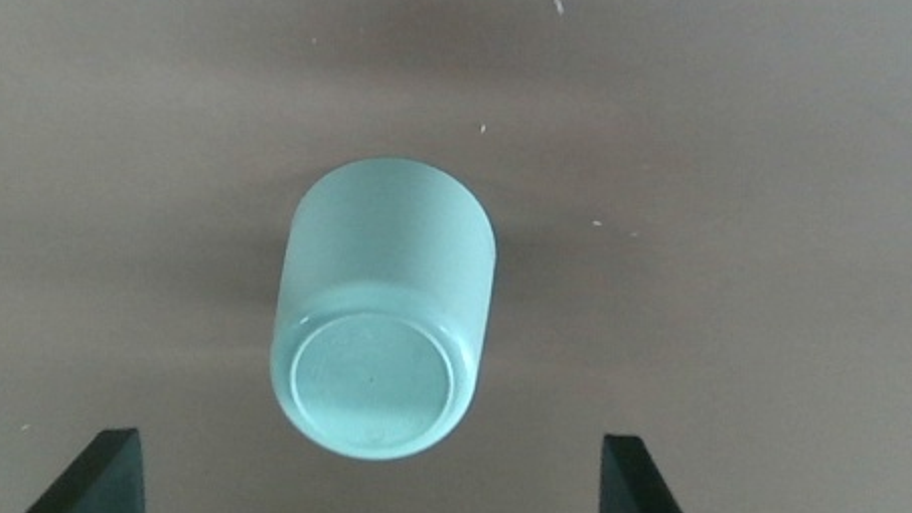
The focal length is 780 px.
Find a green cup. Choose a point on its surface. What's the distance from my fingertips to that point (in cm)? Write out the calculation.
Where the fingertips would meet: at (380, 453), depth ~ 16.4 cm
Green cup: at (383, 310), depth ~ 20.3 cm
Ahead = object depth - fingertip depth = 20.3 - 16.4 = 3.9 cm
Right of the fingertips ~ -0.2 cm
Down from the fingertips ~ -2.3 cm
Total distance = sqrt(ahead**2 + right**2 + down**2) = sqrt(3.9**2 + (-0.2)**2 + (-2.3)**2) = 4.5 cm
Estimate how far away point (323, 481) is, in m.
0.320
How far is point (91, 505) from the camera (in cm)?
12.7
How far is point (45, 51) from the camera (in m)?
0.263
